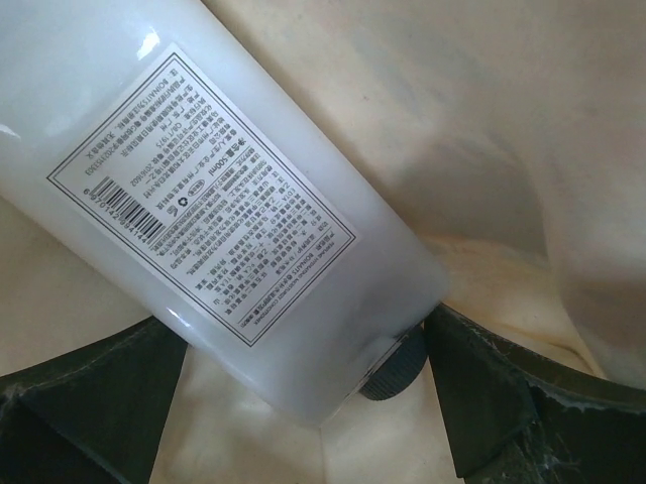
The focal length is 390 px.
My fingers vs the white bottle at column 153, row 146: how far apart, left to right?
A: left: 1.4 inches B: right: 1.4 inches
A: left: 1.4 inches
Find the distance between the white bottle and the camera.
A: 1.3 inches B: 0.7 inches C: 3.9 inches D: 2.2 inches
C: 3.9 inches
